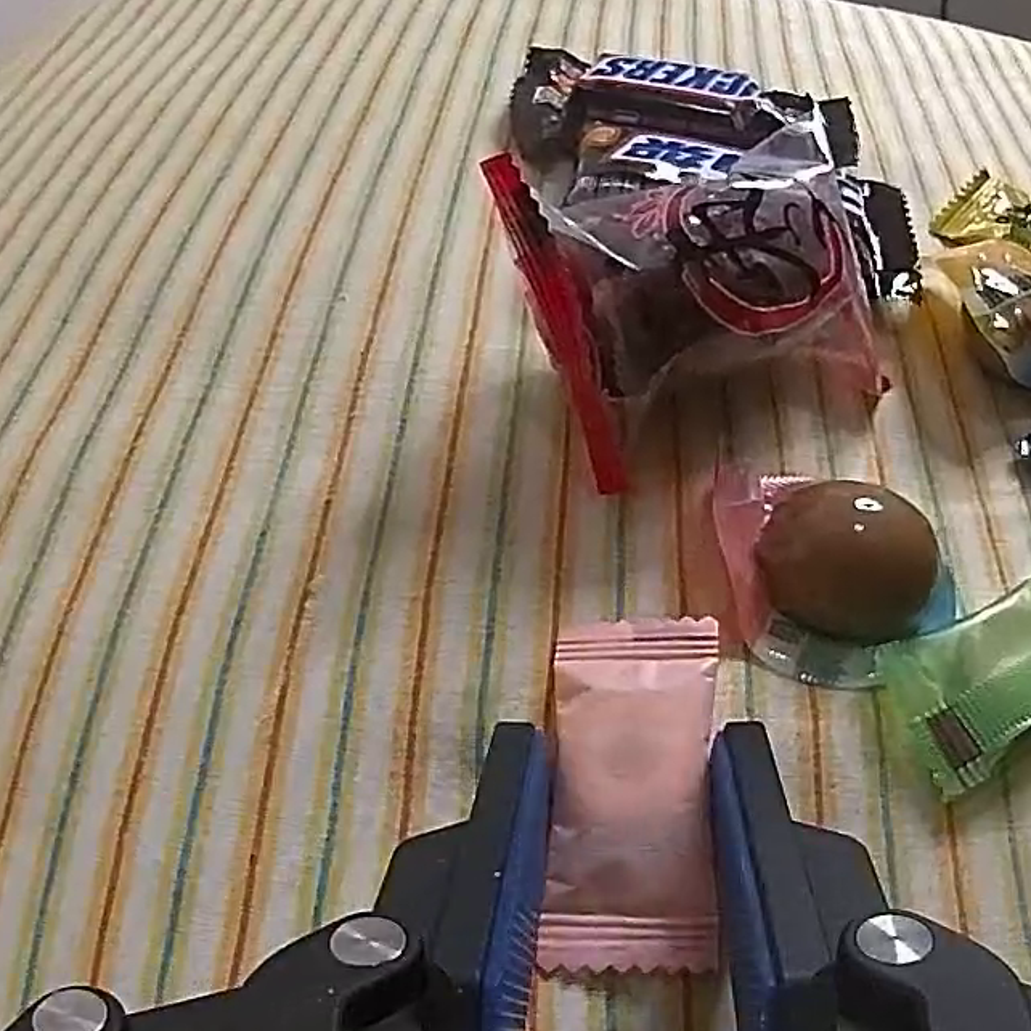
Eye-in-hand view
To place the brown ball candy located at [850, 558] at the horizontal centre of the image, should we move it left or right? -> Left.
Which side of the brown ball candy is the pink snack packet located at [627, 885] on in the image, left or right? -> Left.
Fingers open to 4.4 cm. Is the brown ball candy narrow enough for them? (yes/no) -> Yes.
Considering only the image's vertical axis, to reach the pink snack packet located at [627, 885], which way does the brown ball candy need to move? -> Down.
